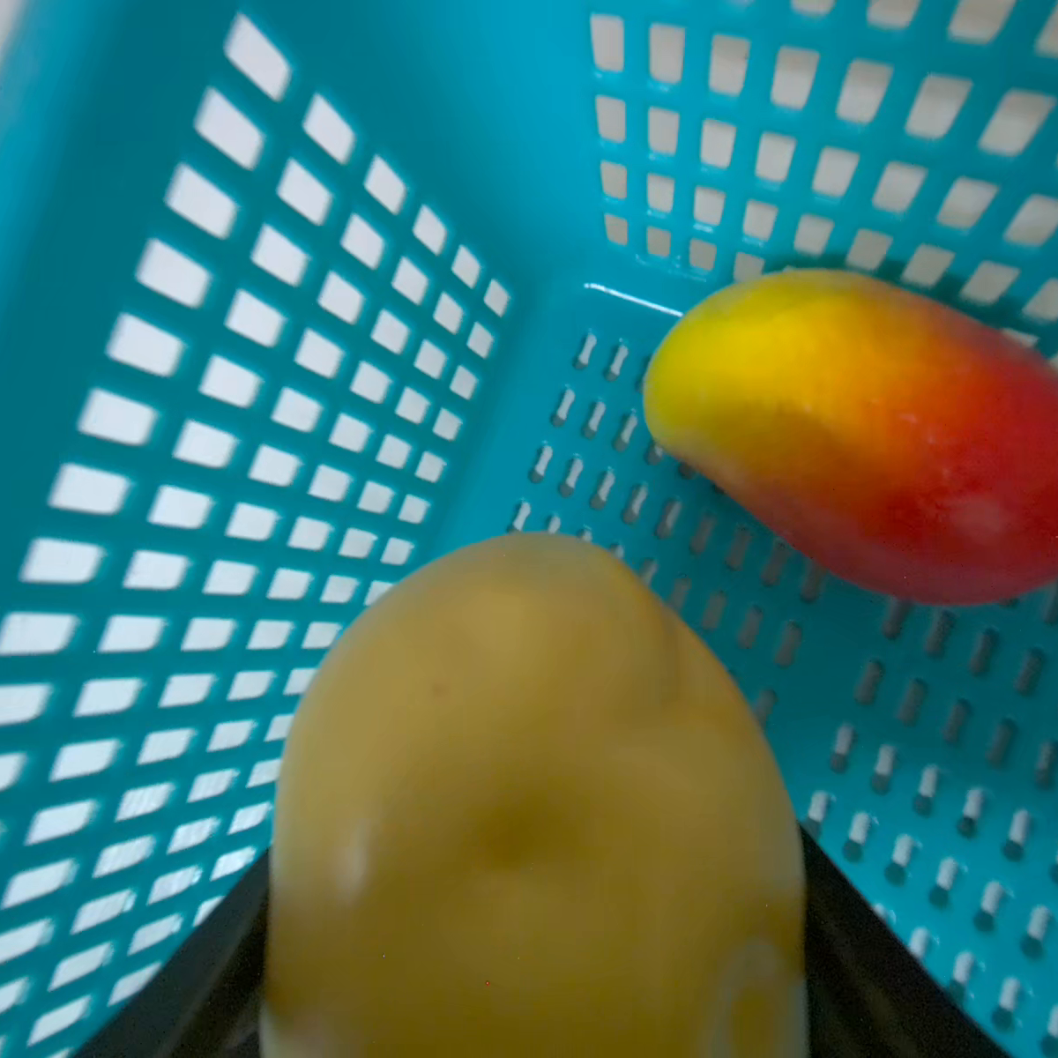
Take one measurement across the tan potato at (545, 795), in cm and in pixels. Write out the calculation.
True span ≈ 6.2 cm
Edge pixels: (278, 795), (787, 795)
Span in pixels = 787 − 278 = 509 px
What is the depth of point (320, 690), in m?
0.075
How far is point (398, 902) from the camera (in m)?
0.061
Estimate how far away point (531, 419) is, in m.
0.159
